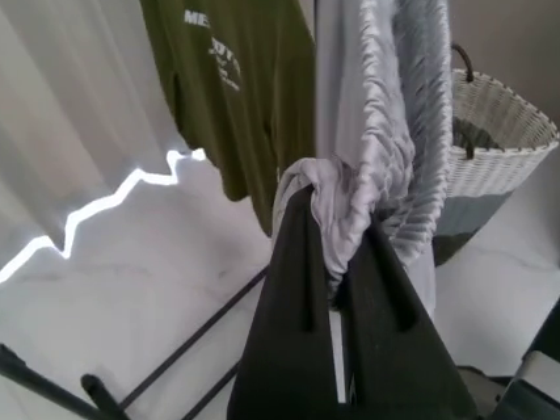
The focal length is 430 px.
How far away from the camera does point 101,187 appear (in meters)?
1.43

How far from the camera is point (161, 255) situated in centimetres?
131.4

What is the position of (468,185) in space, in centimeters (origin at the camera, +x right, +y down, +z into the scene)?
(42.7, -5.6, 95.4)

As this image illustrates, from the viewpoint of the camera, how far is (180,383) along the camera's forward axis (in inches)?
41.51

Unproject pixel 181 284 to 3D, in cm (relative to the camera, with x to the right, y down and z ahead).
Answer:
(-28.6, 21.5, 124.2)

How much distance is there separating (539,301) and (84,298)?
1270mm

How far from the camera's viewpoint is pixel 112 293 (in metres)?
1.24

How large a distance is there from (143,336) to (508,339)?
94.9cm

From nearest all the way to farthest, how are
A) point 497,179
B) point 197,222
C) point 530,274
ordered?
point 497,179
point 530,274
point 197,222

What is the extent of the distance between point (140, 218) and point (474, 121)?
1.05 metres

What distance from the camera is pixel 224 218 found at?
1379 mm

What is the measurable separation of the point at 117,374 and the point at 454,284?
3.056 feet

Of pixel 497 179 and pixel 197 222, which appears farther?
pixel 197 222

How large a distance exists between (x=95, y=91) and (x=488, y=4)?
134.6cm

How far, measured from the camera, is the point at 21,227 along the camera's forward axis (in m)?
1.29

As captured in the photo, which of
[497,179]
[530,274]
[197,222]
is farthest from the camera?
[197,222]

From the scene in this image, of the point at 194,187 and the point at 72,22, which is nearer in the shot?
the point at 72,22

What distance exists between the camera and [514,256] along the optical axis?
3.997 feet

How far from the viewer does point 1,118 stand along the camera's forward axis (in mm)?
1108

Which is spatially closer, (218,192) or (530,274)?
(530,274)

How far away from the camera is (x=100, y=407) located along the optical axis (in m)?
1.00

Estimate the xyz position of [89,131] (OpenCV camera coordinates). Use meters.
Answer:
(-0.581, -0.239, 1.302)

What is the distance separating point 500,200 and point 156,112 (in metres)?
1.06
